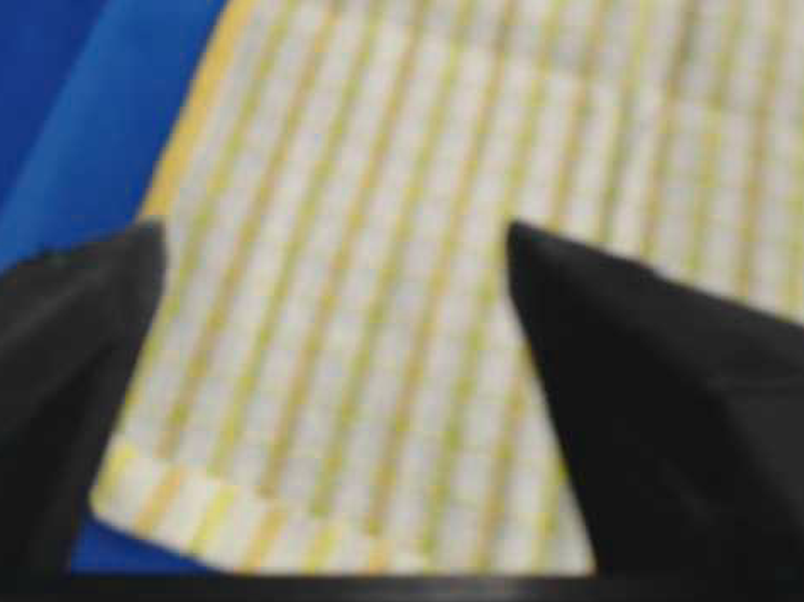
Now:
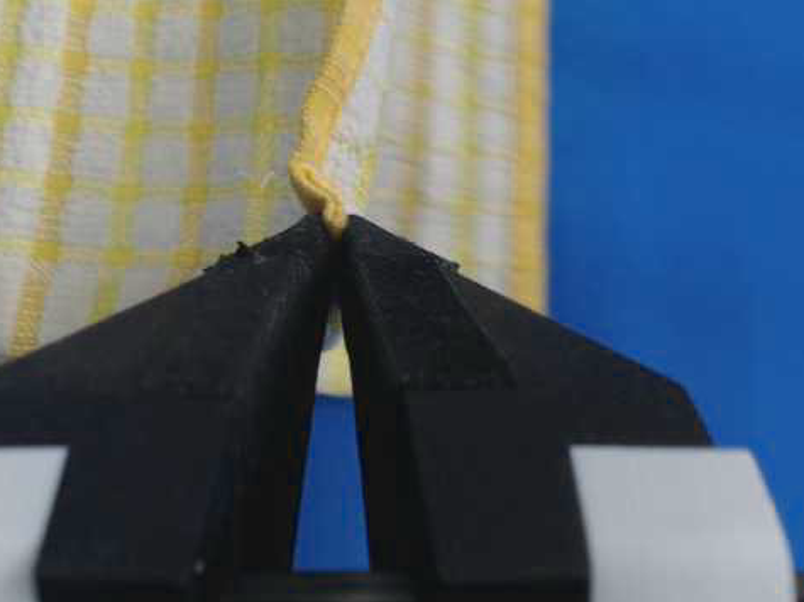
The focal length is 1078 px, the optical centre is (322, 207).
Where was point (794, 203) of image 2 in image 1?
out of view
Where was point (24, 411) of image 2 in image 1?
on the gripper
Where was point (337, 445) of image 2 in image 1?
out of view
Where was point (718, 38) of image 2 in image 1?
out of view
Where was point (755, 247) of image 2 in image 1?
out of view
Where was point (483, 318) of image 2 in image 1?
on the gripper
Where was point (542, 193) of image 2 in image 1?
out of view
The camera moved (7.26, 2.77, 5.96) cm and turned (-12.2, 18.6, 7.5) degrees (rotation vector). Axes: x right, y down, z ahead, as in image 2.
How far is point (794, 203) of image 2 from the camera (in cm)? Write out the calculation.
In image 1: out of view, so can't triangulate
Depth ≈ 26.7 cm
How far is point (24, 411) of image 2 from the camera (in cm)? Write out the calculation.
In image 1: it moves with the camera, so can't triangulate
Depth ≈ 7.6 cm
